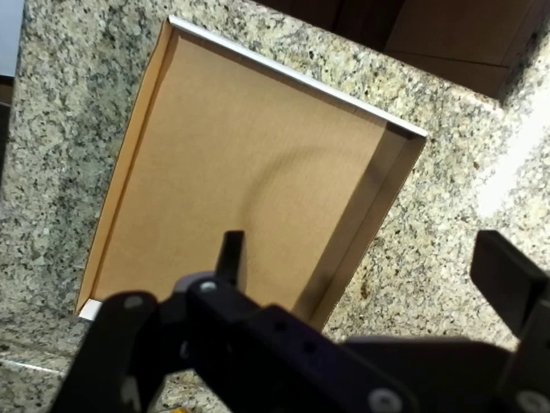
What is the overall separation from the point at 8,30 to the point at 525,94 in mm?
1245

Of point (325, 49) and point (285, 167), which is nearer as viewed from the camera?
point (325, 49)

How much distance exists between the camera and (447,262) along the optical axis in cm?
60.2

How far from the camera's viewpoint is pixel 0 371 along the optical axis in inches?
19.84

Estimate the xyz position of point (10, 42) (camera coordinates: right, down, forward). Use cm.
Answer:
(-71.6, -44.4, 115.4)

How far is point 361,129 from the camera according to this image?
1.742ft

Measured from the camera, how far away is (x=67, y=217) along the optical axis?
561mm

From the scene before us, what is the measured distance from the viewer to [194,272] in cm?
59.2

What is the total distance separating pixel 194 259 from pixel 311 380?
20.53 inches

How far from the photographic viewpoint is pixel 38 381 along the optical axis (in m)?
0.51

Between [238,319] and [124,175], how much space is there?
1.563 feet

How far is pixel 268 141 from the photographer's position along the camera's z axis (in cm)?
53.3

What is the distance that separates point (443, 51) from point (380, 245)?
1.531 feet

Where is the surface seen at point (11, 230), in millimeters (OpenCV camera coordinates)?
(-349, 32, 565)

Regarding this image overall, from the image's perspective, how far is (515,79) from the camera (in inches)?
20.68

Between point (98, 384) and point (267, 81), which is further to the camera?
point (267, 81)

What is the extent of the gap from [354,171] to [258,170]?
0.415 feet

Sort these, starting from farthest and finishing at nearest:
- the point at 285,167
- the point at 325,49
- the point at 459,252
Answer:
the point at 459,252
the point at 285,167
the point at 325,49

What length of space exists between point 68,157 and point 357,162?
0.37 meters

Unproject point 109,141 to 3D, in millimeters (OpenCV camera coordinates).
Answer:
(-206, -81, 527)

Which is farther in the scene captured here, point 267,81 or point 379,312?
point 379,312

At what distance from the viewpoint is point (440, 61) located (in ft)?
2.68

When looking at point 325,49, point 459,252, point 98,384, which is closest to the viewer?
point 98,384
